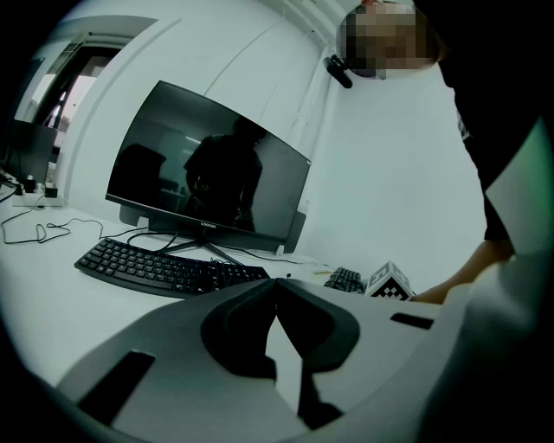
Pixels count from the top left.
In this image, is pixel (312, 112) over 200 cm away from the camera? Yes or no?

No.

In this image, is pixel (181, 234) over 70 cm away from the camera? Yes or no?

No.

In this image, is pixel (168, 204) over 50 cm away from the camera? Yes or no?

No.

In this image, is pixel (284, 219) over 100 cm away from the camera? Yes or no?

No.

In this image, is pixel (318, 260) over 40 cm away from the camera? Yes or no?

Yes.

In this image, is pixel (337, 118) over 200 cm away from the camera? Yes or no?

No.

